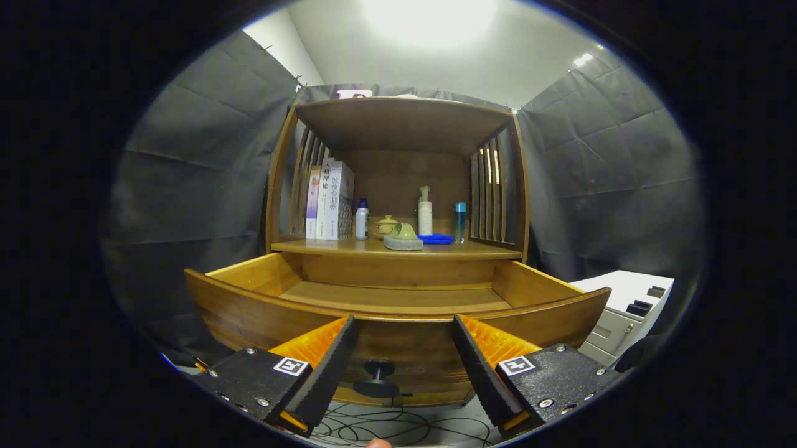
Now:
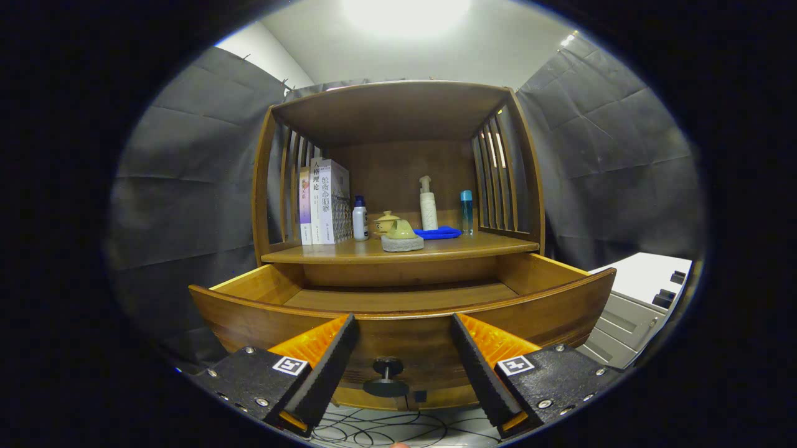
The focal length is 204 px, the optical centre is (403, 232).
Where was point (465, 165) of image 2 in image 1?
[462, 178]
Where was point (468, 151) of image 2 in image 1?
[466, 166]
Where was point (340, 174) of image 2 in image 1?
[347, 176]
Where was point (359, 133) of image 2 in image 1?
[370, 140]
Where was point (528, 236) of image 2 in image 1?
[513, 246]
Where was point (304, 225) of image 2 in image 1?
[309, 220]
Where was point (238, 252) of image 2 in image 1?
[234, 241]
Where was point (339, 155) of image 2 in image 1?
[347, 158]
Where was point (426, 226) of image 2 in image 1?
[421, 232]
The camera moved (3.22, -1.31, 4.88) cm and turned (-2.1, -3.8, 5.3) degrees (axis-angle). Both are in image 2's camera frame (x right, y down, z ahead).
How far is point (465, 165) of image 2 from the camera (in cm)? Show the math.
Match in image 1: (462, 178)
Lens distortion: too large to triangulate
Depth by eye ~ 63.8 cm
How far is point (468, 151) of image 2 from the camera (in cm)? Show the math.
Match in image 1: (466, 166)
Lens distortion: too large to triangulate
Depth by eye ~ 63.3 cm
